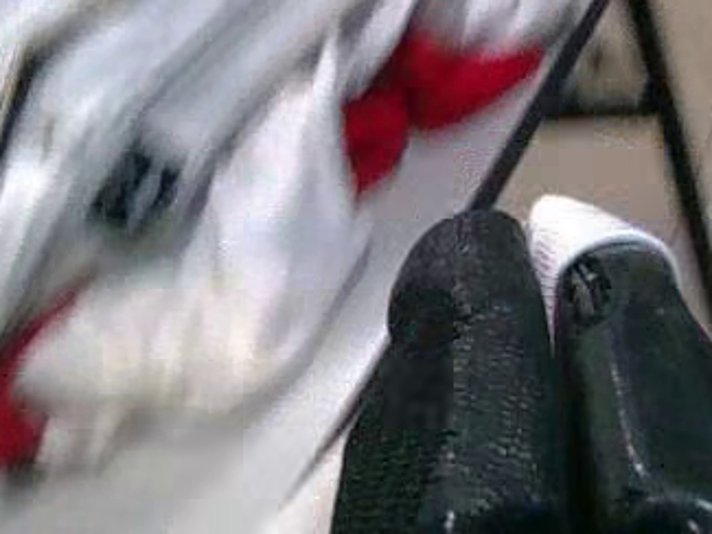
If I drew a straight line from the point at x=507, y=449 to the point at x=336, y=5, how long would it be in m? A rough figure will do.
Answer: 0.36
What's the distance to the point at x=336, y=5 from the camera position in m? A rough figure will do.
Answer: 0.40
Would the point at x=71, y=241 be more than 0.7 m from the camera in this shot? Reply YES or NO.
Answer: NO
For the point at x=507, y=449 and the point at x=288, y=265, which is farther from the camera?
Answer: point at x=288, y=265
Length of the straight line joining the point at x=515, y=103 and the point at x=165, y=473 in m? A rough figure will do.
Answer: 0.24
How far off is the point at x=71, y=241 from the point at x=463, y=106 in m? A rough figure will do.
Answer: 0.19
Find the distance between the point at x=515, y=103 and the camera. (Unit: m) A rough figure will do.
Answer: 0.44
